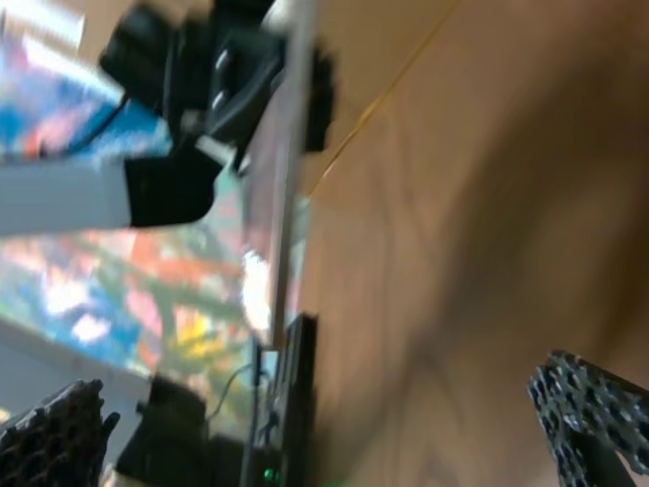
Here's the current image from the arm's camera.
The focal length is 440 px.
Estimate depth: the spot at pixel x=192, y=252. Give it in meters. 1.041 meters
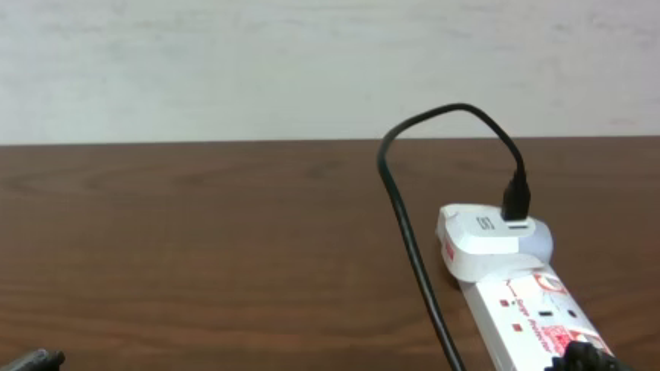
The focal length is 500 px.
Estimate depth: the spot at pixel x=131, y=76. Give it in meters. 0.564 meters
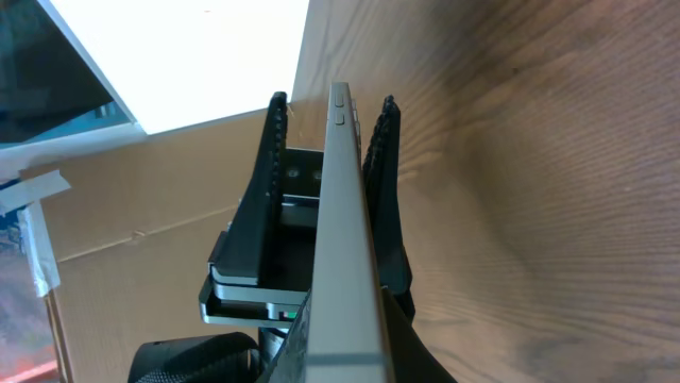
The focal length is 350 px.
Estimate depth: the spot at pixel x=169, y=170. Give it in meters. 0.757 meters
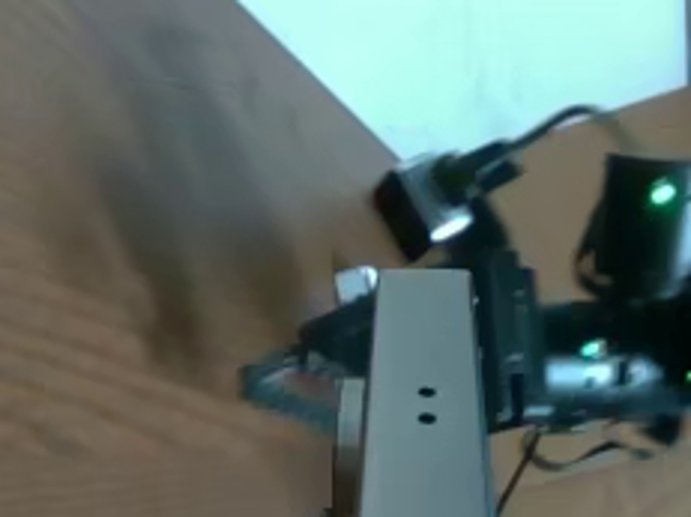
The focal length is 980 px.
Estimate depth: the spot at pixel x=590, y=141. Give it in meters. 1.151 meters
